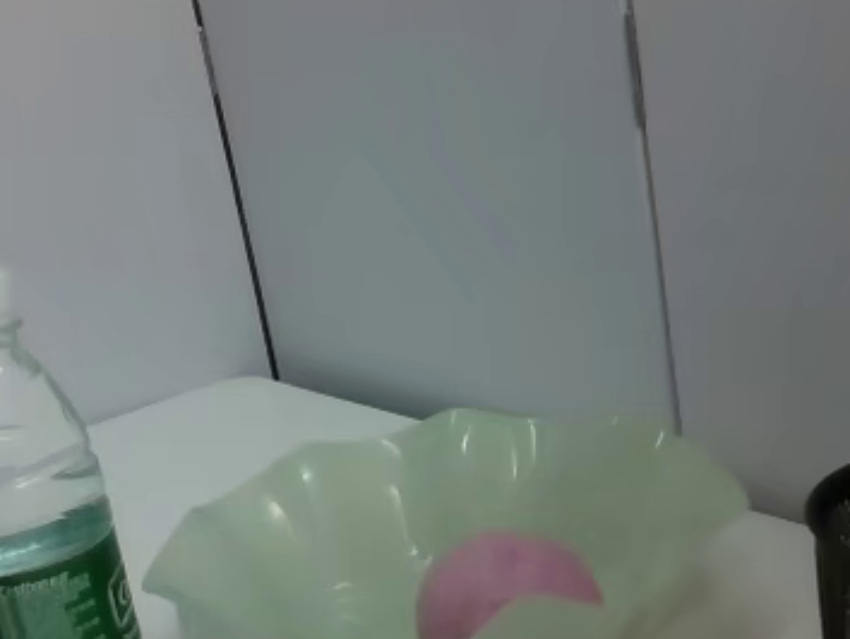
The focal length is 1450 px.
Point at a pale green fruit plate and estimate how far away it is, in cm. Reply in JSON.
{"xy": [289, 580], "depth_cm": 58.5}
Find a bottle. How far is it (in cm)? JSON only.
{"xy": [18, 510], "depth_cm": 48.3}
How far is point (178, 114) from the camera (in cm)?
92.9
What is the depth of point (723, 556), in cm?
58.7
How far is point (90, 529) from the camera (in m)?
0.49
